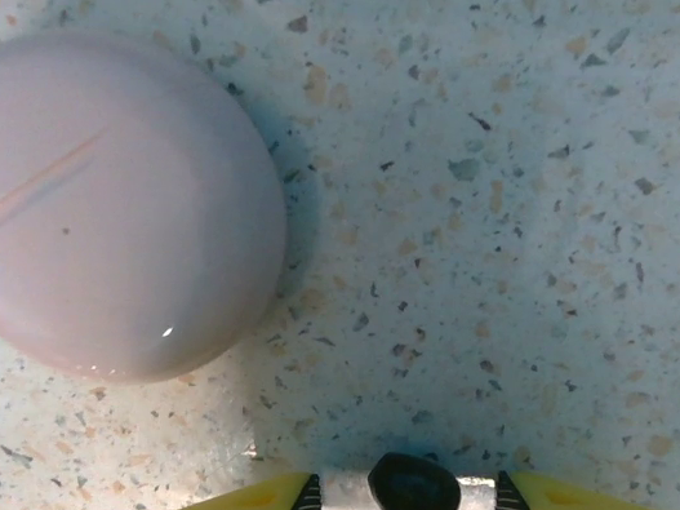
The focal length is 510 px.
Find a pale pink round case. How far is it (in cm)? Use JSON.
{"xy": [136, 200], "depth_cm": 6.3}
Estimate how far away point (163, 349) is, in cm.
7.1
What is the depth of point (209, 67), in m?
0.077
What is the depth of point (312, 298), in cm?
8.6
